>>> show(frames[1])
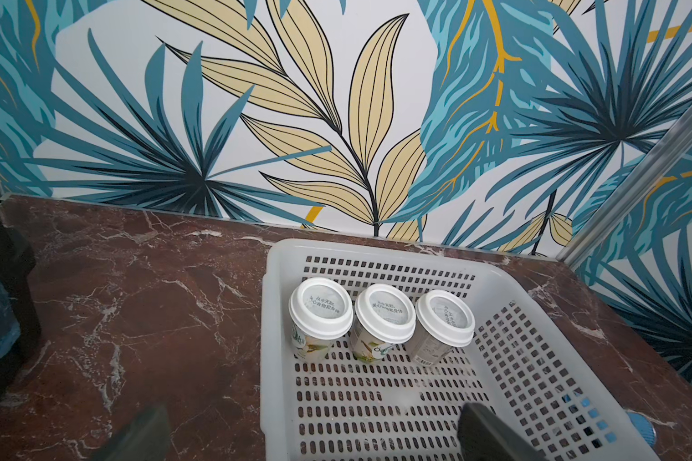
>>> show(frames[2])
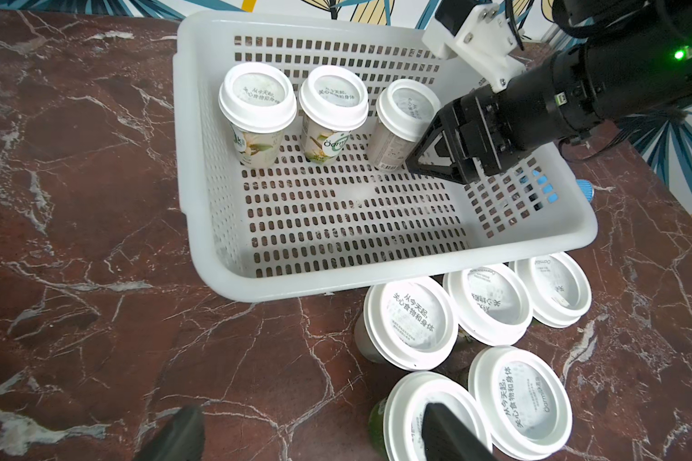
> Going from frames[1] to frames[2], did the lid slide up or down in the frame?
up
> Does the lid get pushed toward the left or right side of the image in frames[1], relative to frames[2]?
right
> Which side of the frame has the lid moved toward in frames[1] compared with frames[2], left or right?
right
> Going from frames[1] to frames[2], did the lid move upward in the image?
yes
